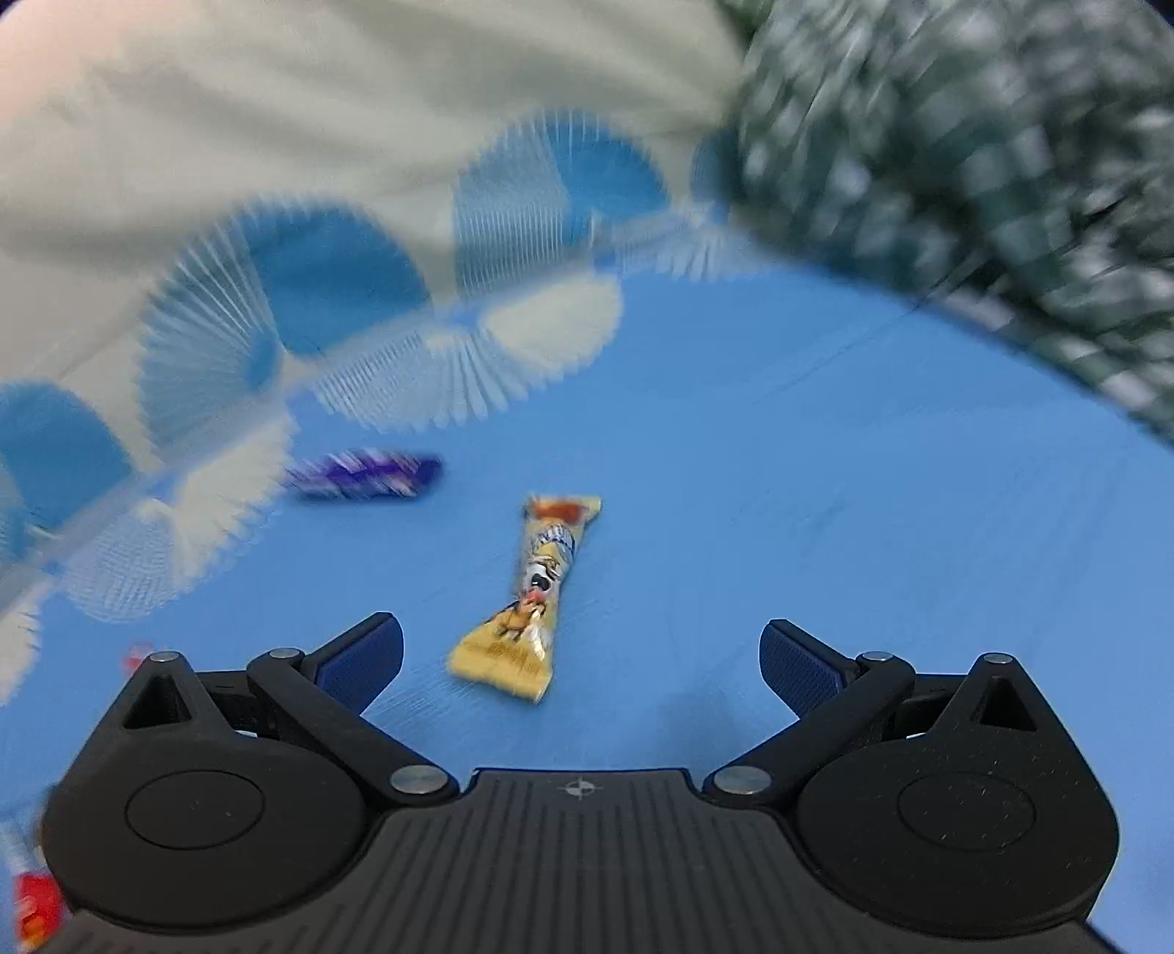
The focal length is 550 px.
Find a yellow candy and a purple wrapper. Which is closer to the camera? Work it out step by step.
Yellow candy: pixel (531, 599), depth ~ 22.5 cm
Purple wrapper: pixel (364, 473), depth ~ 31.9 cm
Depths: 22.5 < 31.9
Closer to the camera: yellow candy
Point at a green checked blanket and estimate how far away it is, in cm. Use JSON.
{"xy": [976, 161], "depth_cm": 27.5}
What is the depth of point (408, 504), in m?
0.315
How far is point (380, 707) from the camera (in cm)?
21.9
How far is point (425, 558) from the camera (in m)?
0.280
